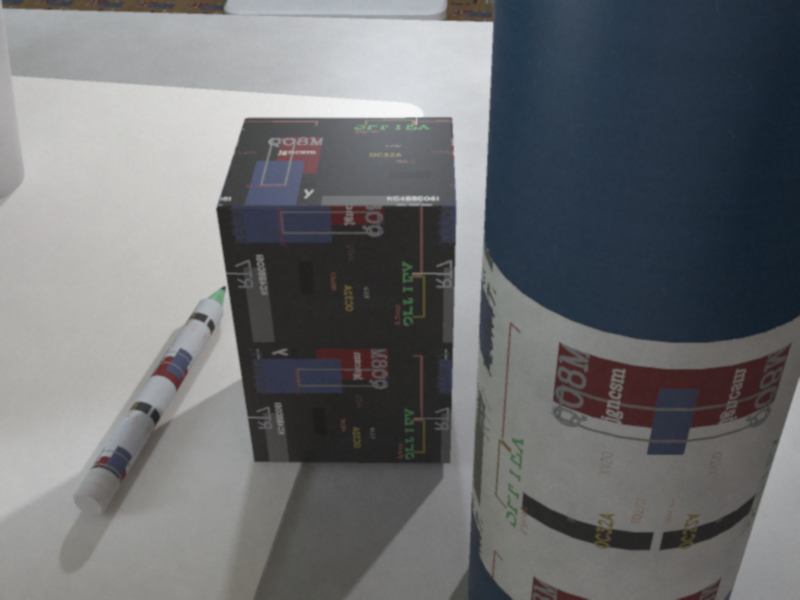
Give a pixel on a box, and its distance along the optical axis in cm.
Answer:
(343, 286), 34.4 cm

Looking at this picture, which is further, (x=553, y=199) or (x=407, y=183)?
(x=407, y=183)

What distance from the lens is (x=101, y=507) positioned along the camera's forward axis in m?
0.374

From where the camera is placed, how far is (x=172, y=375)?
0.426 m

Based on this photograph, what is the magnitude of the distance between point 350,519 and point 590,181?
215 mm

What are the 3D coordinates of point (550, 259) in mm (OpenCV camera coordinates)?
(34, -9, 223)

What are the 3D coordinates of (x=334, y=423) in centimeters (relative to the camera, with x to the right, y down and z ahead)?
(-2.6, 4.8, 38.5)

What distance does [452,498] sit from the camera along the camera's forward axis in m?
0.387

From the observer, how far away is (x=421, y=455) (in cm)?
39.5

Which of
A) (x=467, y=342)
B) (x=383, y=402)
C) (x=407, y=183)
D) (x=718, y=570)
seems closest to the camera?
(x=718, y=570)

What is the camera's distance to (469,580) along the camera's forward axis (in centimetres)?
34.1

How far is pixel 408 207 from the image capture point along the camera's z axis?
1.062ft

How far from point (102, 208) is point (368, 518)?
273 millimetres

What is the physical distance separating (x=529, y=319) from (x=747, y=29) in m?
0.088

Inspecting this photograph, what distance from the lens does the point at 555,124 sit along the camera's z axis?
20.4cm

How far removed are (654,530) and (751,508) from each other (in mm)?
35

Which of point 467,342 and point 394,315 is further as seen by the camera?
point 467,342

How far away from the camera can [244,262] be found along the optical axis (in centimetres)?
33.8
